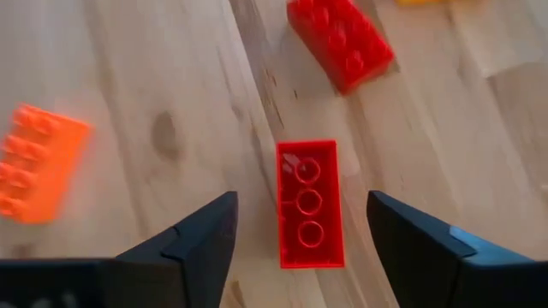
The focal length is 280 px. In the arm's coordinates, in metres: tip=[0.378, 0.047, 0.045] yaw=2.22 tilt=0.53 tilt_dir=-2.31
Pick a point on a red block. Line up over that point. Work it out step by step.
Red block: pixel (309, 199)
Going straight down, the gripper lands at: (307, 202)
Gap right in the image ≈ 0.001 m
Gap up in the image ≈ 0.002 m
Image right, in the arm's axes = (cos(yaw), sin(yaw)) = (cos(2.22), sin(2.22)) = (-0.605, 0.797)
Image up, in the arm's axes = (-sin(yaw), cos(yaw)) = (-0.797, -0.605)
Move = gap right × image right + gap up × image up = 0.001 × (-0.605, 0.797) + 0.002 × (-0.797, -0.605) = (-0.002, 0.000) m
Target = tip + move = (0.378, 0.047) + (-0.002, 0.000) = (0.376, 0.047) m
Length of the move = √((-0.002)² + 0.000²) = 0.002 m
Lined up before the move (within 0.02 m)? 0.002 < 0.02, so yes
